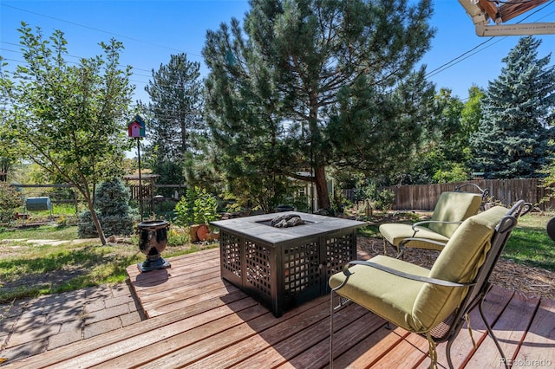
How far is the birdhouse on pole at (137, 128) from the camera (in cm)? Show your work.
Endpoints: (137, 115), (137, 138)
Actual size ≈ 35.8 cm
Size in the image = 138 − 115 = 23 px
Focal length ≈ 250 px
Distance = focal length × actual size / size in the image = 250 × 35.8 / 23 = 389.1 cm
